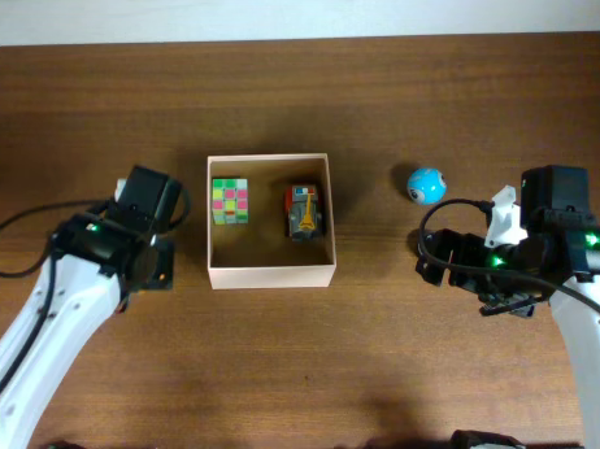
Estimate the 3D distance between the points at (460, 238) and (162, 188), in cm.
35.0
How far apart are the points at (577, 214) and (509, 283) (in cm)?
10.1
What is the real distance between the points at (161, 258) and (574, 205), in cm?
45.4
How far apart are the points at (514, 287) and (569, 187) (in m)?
0.12
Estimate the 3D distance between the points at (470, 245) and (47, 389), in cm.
48.0
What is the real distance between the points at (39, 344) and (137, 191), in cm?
19.8
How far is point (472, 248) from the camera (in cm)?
68.5
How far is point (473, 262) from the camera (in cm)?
68.2
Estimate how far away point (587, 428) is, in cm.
46.3
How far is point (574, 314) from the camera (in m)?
0.50
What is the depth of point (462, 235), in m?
0.69
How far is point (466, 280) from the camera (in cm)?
67.6
